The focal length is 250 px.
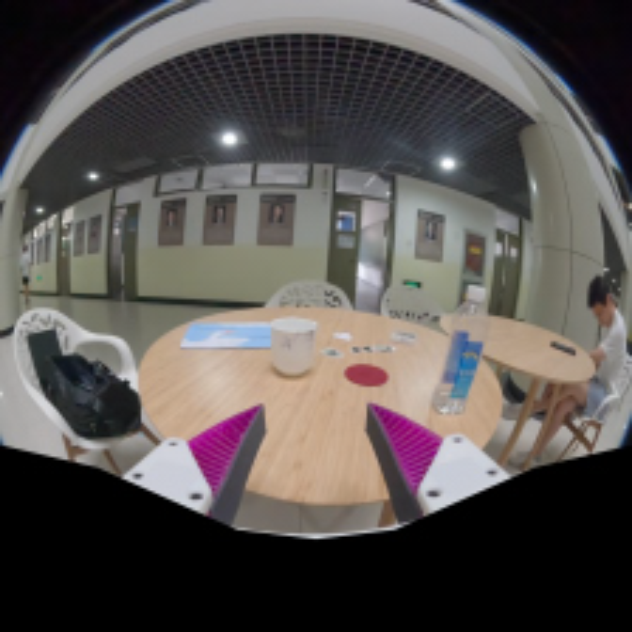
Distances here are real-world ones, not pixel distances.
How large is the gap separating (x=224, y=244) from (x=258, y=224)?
626 millimetres

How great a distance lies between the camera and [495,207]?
144.03 inches

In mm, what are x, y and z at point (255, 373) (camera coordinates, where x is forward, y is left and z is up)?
(462, 119, -114)

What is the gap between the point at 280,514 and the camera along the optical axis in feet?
2.340

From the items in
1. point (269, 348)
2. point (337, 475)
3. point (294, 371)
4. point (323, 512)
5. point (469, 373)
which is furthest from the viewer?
point (323, 512)

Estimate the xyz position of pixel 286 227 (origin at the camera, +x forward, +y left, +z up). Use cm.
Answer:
(367.4, 46.7, 137.1)

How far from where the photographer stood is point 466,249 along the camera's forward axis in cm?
385.7

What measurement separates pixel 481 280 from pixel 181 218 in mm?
5568

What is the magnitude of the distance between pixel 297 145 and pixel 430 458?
11.684 ft

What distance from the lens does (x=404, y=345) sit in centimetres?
67.7

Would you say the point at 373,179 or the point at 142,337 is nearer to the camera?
the point at 142,337

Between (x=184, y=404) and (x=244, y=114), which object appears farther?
(x=244, y=114)

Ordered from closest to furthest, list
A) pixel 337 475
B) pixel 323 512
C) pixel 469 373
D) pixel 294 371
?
pixel 337 475
pixel 469 373
pixel 294 371
pixel 323 512

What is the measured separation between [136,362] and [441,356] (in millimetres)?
2161

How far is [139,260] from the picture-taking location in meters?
3.494

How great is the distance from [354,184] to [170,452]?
165.71 inches

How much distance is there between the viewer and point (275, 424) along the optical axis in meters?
0.322

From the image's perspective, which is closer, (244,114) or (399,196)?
(244,114)

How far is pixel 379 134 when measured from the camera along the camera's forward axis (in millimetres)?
2256

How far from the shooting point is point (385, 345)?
2.207ft

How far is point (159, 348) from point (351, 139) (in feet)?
10.311

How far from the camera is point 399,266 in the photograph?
12.701ft

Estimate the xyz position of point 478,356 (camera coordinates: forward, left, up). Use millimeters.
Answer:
(318, -250, -65)
